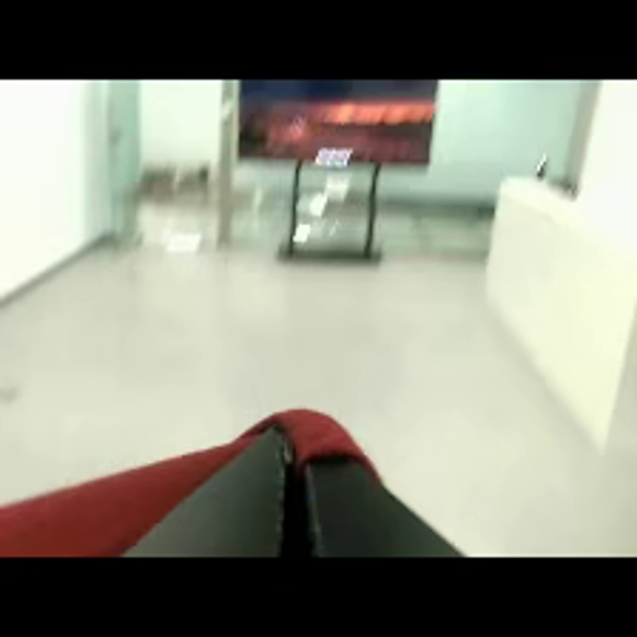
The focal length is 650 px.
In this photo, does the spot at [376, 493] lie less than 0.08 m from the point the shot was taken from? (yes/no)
No.
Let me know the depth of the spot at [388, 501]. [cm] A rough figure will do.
The camera sees the spot at [388, 501] at a depth of 12 cm.
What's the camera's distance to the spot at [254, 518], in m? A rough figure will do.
The spot at [254, 518] is at a depth of 0.11 m.
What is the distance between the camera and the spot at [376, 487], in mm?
The camera sees the spot at [376, 487] at a depth of 124 mm.
